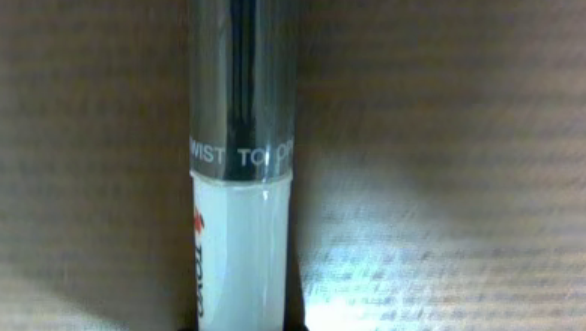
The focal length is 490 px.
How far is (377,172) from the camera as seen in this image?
0.274ft

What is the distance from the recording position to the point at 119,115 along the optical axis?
0.075 metres

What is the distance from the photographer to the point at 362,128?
0.264ft

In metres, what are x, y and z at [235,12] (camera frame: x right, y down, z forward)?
(-0.008, -0.020, 0.063)

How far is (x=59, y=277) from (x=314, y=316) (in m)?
0.048

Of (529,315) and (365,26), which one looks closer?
(365,26)

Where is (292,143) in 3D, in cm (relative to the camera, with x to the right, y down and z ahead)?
(0.0, -0.3, 7.4)

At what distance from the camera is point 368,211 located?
8.6 cm

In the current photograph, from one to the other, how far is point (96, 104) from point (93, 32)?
0.011 meters

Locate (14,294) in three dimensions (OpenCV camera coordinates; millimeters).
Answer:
(-51, 24, 83)

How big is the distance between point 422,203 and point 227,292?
0.120 ft

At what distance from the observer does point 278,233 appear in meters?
0.074

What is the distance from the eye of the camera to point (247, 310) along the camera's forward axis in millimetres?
74

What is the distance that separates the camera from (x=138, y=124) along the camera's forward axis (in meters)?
0.076

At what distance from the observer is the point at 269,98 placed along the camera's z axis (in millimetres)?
67

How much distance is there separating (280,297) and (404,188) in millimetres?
28

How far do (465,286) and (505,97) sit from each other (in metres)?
0.035

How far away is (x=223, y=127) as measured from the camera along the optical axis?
0.067 m

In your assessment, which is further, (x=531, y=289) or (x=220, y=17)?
(x=531, y=289)

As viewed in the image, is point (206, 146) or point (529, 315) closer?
point (206, 146)

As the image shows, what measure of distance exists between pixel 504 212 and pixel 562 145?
0.046ft
